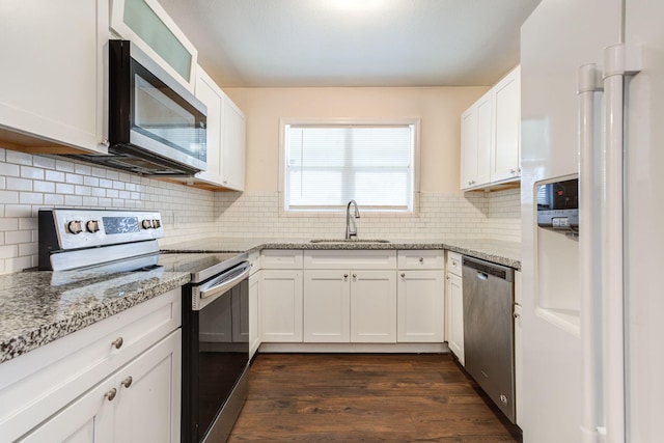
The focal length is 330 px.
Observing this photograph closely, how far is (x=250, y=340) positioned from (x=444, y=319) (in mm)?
1518

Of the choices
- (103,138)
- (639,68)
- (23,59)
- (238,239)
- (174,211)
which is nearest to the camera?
(639,68)

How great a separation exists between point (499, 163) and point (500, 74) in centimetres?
108

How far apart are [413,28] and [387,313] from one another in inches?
82.2

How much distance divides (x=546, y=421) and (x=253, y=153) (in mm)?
2929

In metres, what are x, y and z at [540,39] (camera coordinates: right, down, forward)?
(0.67, -0.59, 1.06)

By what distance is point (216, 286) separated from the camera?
4.57 feet

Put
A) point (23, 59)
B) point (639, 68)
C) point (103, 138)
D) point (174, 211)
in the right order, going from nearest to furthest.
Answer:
point (639, 68), point (23, 59), point (103, 138), point (174, 211)

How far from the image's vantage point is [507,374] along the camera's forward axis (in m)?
1.70

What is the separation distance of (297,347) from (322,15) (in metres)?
2.43

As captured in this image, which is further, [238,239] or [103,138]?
[238,239]

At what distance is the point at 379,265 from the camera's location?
8.69 ft

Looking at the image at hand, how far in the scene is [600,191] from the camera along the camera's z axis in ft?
2.39

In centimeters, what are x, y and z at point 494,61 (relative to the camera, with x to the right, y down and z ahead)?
(132, -130, 267)

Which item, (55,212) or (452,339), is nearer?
(55,212)

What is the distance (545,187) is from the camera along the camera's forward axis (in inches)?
41.2

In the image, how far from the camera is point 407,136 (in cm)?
326

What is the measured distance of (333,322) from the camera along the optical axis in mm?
2656

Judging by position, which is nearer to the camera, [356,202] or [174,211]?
[174,211]

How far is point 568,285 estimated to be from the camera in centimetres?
103

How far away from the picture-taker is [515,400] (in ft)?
5.43

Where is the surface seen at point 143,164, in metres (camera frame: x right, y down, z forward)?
(-0.95, -0.29, 1.67)

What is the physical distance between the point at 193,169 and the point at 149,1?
0.79 meters
